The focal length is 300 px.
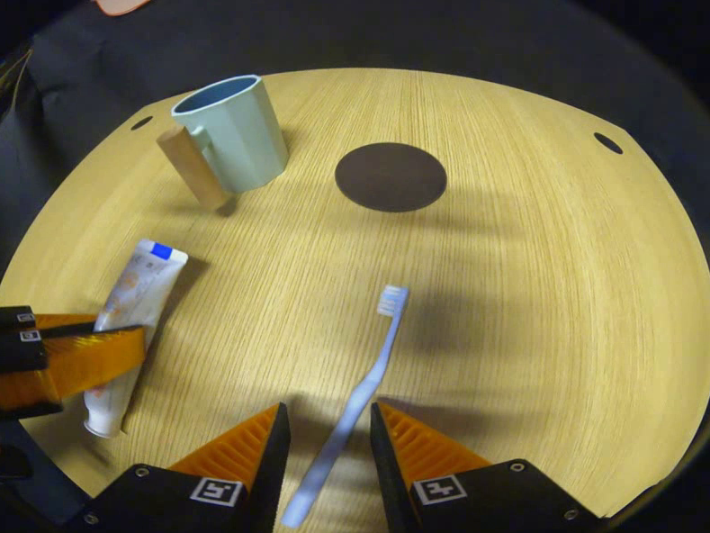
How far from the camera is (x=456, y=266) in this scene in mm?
172

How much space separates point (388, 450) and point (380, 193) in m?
0.184

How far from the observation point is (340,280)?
0.172 meters

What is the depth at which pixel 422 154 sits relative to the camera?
0.230m

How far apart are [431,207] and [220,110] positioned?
16.5 centimetres

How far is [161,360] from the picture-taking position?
0.490 feet

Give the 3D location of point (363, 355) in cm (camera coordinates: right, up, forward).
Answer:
(0.6, -5.4, 14.8)

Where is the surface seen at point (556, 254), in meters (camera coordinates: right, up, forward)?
(0.147, 0.013, 0.172)

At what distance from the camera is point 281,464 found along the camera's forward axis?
0.092 m

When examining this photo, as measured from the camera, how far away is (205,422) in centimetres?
12.9

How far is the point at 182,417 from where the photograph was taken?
129 mm

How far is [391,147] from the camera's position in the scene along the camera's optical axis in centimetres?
23.8

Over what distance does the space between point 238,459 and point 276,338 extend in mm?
86

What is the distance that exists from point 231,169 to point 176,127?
0.225 ft

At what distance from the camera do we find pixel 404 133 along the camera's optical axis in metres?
0.251

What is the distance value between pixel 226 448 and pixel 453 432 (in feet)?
0.366

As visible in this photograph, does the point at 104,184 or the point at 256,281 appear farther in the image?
the point at 104,184

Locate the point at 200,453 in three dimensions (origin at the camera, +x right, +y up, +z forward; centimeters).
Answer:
(-5.7, -8.0, 7.5)

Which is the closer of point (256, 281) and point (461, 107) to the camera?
point (256, 281)

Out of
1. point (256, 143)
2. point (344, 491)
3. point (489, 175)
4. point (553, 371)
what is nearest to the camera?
point (344, 491)

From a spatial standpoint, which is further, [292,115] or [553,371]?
[292,115]

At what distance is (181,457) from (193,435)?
0.024m

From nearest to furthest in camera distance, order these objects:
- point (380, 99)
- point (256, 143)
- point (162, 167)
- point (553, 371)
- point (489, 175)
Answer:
point (553, 371), point (256, 143), point (489, 175), point (162, 167), point (380, 99)
